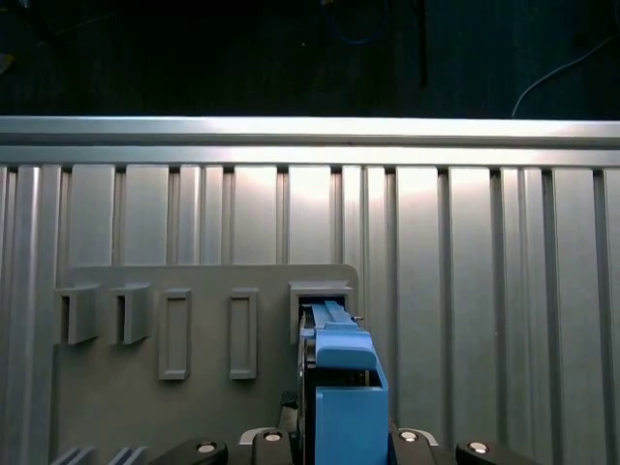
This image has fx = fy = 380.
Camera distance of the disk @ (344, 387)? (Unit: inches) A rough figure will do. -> 4 in
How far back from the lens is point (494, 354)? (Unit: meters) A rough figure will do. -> 0.28 m
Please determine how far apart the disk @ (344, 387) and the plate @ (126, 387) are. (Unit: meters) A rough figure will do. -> 0.21 m
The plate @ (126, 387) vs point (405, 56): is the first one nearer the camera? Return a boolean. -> true
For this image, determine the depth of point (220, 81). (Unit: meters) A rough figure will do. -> 1.08 m
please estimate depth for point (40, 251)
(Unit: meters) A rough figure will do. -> 0.27 m
